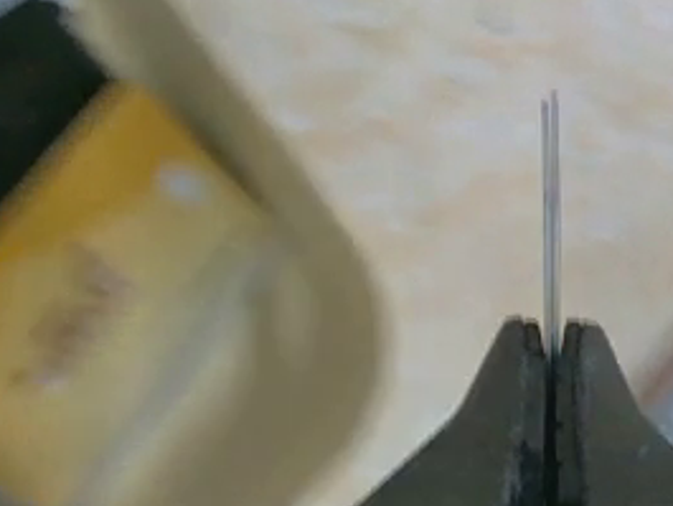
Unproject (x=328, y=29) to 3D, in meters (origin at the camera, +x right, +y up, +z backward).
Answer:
(-0.001, 0.062, -0.309)

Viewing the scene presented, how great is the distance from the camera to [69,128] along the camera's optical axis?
26.4cm

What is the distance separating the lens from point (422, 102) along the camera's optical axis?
1.057 feet

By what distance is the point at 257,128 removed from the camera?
10.20 inches

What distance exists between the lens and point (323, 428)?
26.7 centimetres

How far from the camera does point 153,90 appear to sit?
0.896 ft

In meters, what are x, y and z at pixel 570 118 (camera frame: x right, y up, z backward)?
(0.076, 0.044, -0.349)

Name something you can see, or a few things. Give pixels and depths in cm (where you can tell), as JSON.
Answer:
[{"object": "orange-yellow card", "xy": [67, 316], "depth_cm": 25.7}, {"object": "thin plastic card", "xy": [552, 202]}]

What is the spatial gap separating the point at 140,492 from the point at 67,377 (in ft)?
0.128

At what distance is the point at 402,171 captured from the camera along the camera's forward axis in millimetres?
319

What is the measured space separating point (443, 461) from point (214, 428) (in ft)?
0.649

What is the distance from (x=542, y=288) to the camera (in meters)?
0.338

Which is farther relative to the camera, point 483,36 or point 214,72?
point 483,36

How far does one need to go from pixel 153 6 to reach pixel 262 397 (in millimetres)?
99

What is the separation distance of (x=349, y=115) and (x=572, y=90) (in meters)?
0.083

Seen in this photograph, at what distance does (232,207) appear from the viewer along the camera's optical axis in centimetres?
27.6
